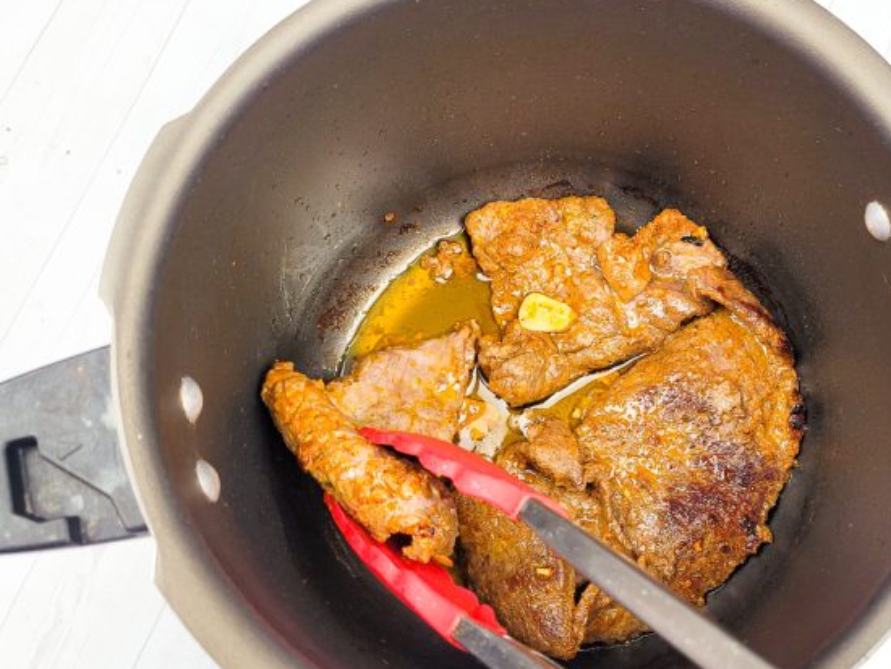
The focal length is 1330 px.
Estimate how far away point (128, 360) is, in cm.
31.1
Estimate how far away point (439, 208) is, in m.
0.436
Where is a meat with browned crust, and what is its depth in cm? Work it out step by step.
Location: (648, 478)
Edges: (503, 621), (784, 342)
Size in the image = √((784 − 503)² + (621 − 342)²) = 396 px
True size ≈ 12.0 cm
Distance from the camera = focal length × true size ÷ size in the image = 1330 × 12.0 ÷ 396 = 40.3 cm
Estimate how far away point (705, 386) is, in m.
0.403
